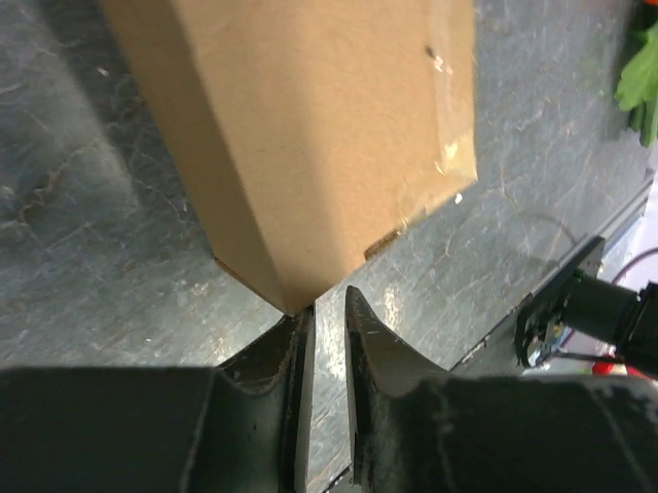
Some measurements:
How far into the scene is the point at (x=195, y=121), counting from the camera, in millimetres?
95

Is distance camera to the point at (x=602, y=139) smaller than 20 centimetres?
no

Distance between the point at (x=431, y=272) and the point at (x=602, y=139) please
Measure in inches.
10.9

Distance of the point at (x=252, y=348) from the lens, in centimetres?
9.1

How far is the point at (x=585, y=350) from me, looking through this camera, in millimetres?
549

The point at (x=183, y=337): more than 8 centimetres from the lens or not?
yes

